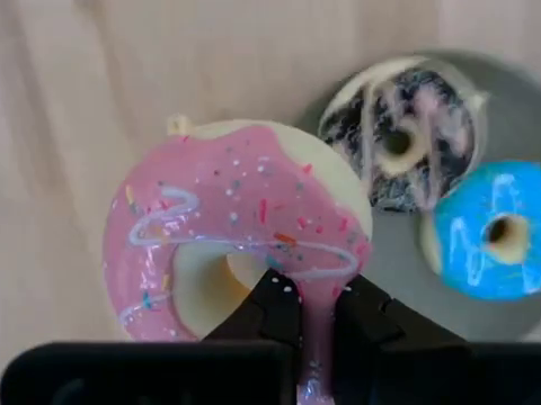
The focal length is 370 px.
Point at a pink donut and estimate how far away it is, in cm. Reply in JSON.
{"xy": [220, 190], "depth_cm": 8.4}
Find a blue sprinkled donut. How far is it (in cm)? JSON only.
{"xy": [500, 234], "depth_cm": 21.0}
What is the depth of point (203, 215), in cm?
8.7
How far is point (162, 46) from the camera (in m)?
0.213
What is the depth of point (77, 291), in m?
0.250
